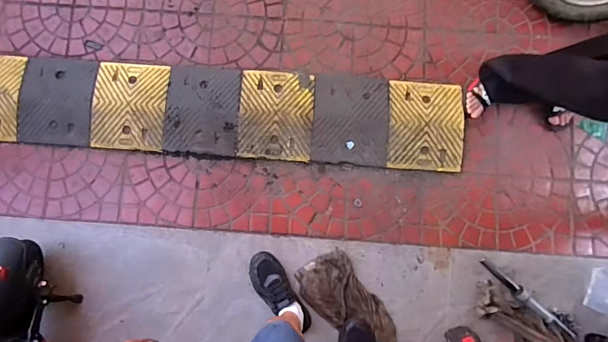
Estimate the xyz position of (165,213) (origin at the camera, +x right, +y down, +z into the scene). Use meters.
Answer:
(-0.457, 0.139, 1.204)

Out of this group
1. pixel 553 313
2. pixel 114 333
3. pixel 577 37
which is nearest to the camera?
pixel 114 333

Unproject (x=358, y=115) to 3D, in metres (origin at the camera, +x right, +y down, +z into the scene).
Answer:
(0.172, -0.181, 1.291)

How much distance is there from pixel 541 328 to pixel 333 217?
71.7 cm

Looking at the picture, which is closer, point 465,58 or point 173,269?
point 173,269

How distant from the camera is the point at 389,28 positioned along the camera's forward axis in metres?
1.377

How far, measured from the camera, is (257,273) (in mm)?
1187

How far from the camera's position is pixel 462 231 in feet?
4.249

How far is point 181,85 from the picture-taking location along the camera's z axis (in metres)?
1.252

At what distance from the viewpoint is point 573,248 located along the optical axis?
1333 millimetres

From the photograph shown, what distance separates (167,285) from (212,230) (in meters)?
0.232

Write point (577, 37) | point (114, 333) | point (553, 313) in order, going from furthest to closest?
point (577, 37)
point (553, 313)
point (114, 333)

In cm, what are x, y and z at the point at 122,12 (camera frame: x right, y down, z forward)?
(-64.3, -55.7, 129.3)

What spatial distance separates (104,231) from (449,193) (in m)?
1.124

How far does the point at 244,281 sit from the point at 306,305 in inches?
8.55

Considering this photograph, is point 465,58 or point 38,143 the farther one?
point 465,58

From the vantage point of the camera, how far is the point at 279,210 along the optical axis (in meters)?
1.253

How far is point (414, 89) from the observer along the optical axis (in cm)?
132.3

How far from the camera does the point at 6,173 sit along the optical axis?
1.164 meters

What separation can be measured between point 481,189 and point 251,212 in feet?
2.475

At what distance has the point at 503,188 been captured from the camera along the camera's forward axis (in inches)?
52.59

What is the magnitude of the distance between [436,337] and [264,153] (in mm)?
811
